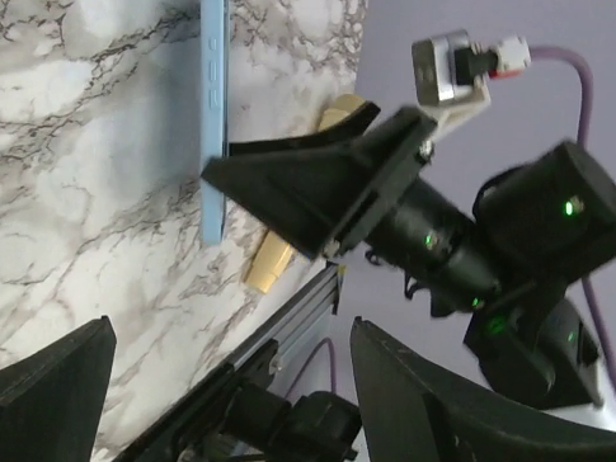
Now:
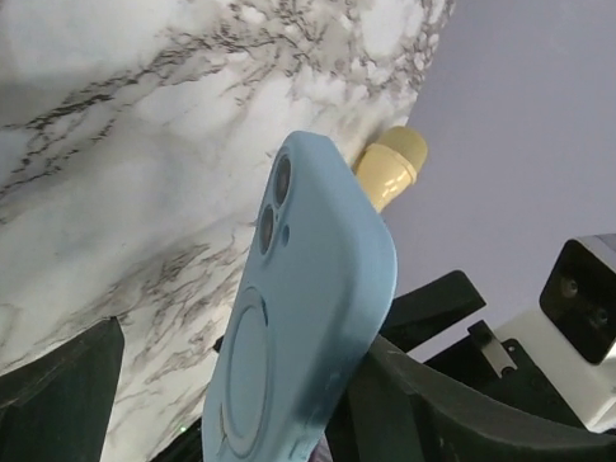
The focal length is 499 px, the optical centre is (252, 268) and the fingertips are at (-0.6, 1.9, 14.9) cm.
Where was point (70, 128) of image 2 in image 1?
[114, 64]
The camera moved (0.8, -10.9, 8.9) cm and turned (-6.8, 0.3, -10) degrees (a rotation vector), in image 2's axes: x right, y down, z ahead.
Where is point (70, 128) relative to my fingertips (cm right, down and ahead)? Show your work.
Same point in image 1: (114, 64)
Lens distortion: small
Without the rotation = (114, 64) rotated by (6.8, -0.3, 10) degrees = (148, -32)
Shift in y = -32 - 128 = -160 px
Pixels from centre = -32 - 268 = -300 px
Depth = (focal length * move down - pixels from centre * move ahead) / shift = (499 * (-10.9) - (-300) * 8.9) / (-160) = (-5439.1 - (-2670)) / (-160) = -2769.1 / (-160) = 17.3 cm
Right of the camera = (x - centre x) * depth / focal length = (70 - 252) * 17.3 / 499 = -6.3 cm
Down from the camera = (y - centre y) * depth / focal length = (128 - 268) * 17.3 / 499 = -4.9 cm
From the fingertips = (right, down, depth) - fingertips = (-6.3, -4.9, 17.3) - (-0.6, 1.9, 14.9) = (-5.7, -6.8, 2.4) cm
If I closed now, would that point be between the fingertips? no
